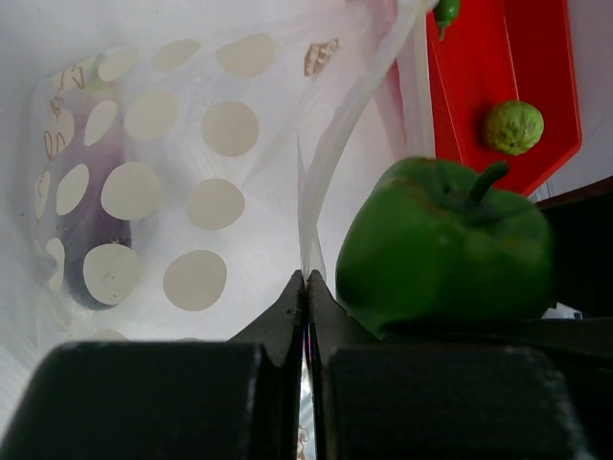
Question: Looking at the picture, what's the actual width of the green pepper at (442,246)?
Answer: Probably around 68 millimeters.

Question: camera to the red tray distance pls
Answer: It's about 553 millimeters away.

